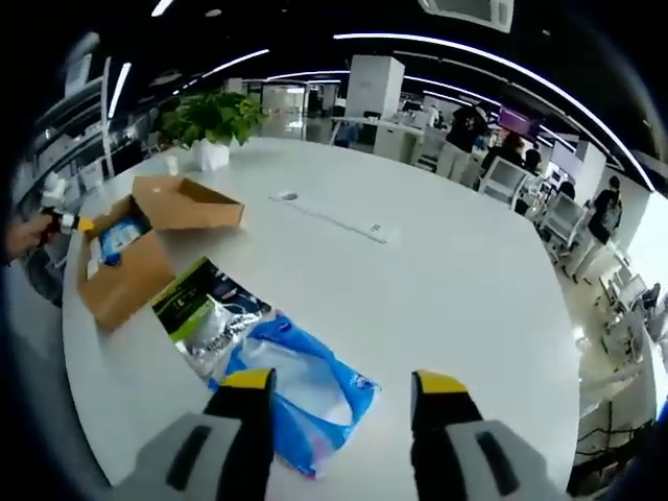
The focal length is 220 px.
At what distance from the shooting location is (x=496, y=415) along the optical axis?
160mm

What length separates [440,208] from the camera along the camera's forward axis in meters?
0.530

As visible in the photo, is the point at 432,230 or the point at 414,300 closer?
the point at 414,300

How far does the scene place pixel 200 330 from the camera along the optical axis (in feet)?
0.693

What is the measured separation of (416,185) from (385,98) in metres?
5.093

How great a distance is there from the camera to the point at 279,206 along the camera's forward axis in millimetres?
442

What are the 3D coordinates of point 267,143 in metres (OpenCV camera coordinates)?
(-0.394, -0.652, 0.969)

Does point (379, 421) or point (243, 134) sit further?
point (243, 134)

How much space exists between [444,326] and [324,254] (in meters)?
0.203

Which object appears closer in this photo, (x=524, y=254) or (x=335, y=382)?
(x=335, y=382)

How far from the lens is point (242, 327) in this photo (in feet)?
0.740

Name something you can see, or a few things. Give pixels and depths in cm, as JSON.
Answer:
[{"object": "green-labelled pack", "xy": [209, 313], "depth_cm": 22.9}, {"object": "blue soft pack", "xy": [304, 390], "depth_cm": 13.0}]

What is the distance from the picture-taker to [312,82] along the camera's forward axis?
4489mm

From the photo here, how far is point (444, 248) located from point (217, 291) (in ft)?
1.266

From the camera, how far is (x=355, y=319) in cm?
25.3

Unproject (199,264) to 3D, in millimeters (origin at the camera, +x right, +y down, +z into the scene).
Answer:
(-218, -6, 285)

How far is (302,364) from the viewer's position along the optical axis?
141 mm

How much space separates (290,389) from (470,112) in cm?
285.3
